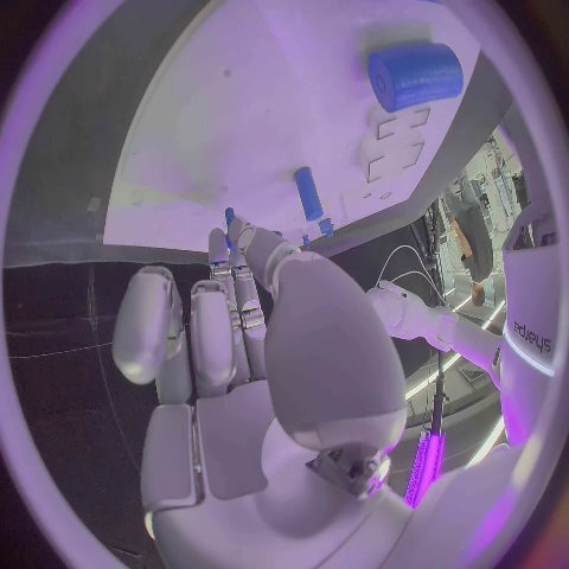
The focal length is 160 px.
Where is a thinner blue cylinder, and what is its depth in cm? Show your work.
Position in the image: (302, 177)
Endpoints: (300, 169), (316, 220)
Size in the image = sqrt((316 - 300)^2 + (220 - 169)^2) = 53 px
Actual size ≈ 4.3 cm
Depth = focal length * actual size / size in the image = 160 * 4.3 / 53 = 13.0 cm
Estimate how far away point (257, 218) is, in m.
0.221
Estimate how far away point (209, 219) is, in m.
0.183
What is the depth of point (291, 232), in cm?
31.3
